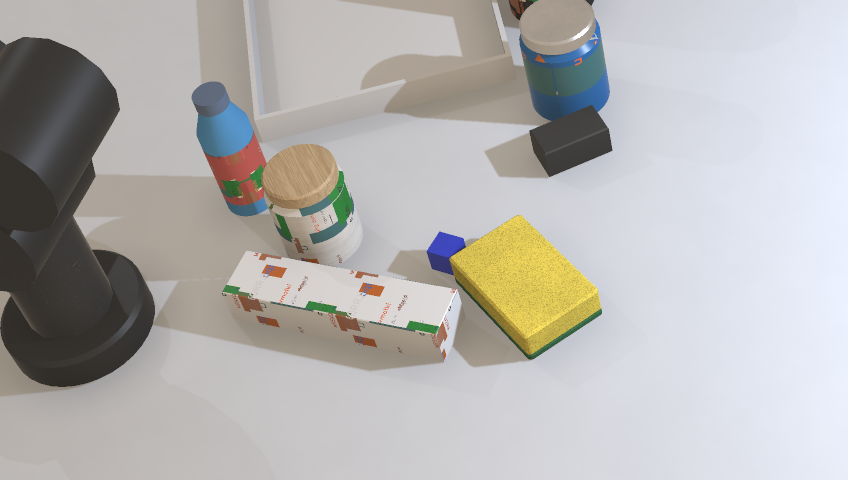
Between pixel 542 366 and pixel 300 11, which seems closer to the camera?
pixel 542 366

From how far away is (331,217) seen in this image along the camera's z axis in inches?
51.43

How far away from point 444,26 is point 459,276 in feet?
1.10

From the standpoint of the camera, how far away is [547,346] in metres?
1.24

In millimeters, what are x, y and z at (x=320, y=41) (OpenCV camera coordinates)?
(-103, -197, 1550)

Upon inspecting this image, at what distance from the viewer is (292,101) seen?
1.50 m

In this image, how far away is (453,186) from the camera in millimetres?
1386

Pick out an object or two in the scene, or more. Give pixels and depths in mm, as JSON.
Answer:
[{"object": "cube", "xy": [444, 251], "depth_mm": 1305}, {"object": "box", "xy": [345, 305], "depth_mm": 1271}]

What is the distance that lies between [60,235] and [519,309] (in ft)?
1.21

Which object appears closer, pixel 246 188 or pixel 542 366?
pixel 542 366

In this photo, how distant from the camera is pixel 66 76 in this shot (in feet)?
3.75

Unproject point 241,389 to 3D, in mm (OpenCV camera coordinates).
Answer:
(-150, 123, 1283)

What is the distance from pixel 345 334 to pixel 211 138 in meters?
0.21

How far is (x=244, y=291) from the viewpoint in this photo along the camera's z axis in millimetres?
1304

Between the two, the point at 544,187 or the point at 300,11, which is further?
the point at 300,11

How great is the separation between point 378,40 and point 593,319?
421 millimetres

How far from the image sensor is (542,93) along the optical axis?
1.38 metres

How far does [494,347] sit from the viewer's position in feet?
4.13
